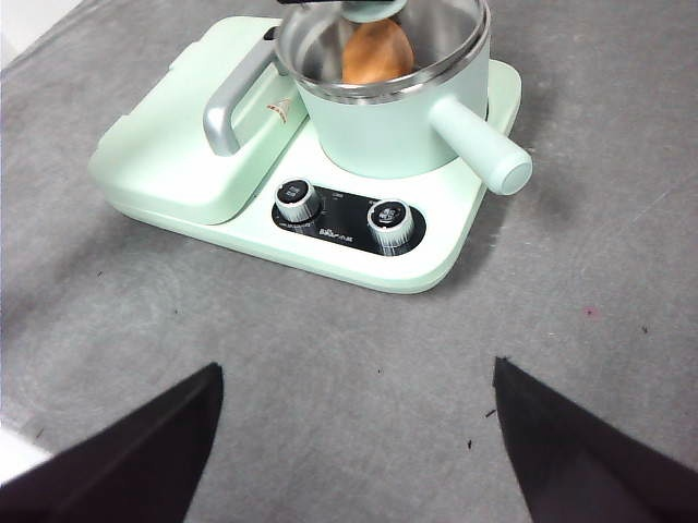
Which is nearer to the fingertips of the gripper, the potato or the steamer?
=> steamer
